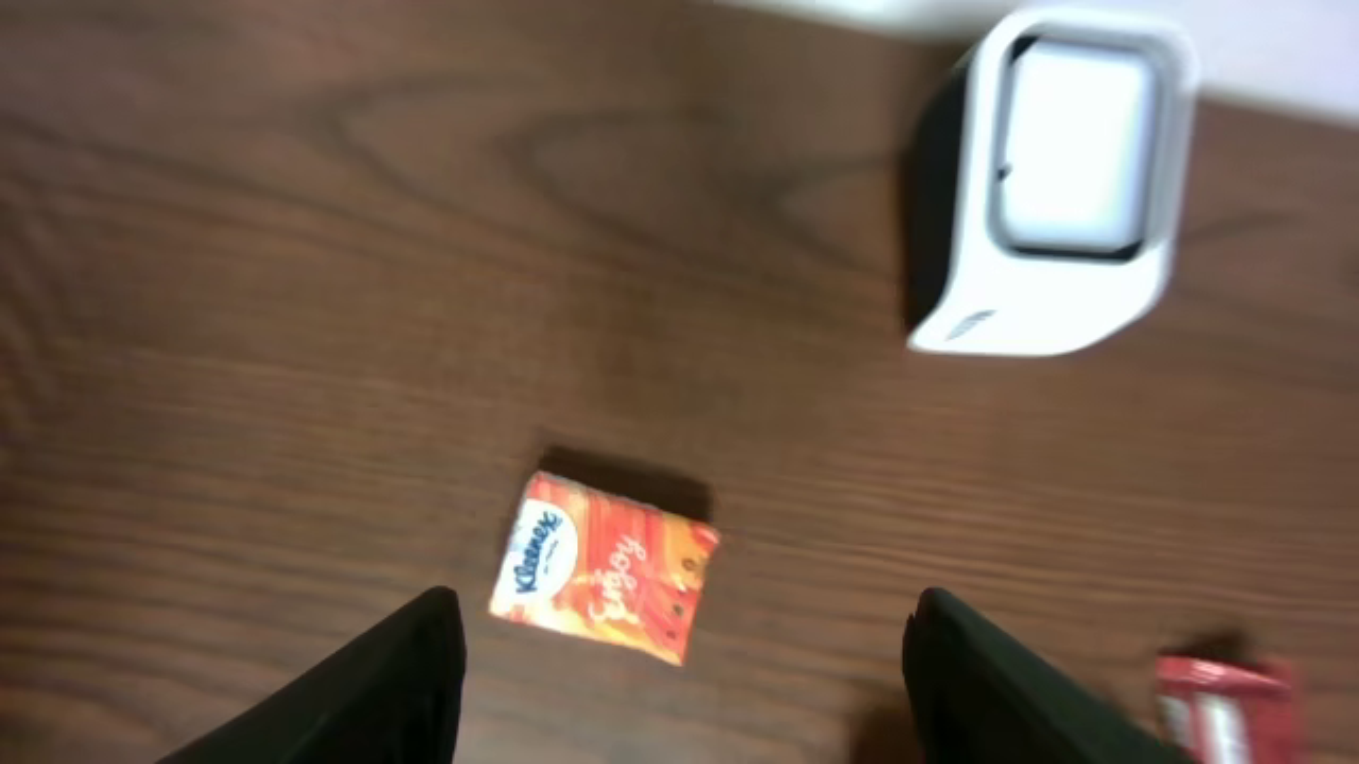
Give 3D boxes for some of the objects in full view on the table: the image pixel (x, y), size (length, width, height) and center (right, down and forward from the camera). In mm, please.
white and black container: [1045, 181]; [112, 87, 90]; [145, -72, 284] mm

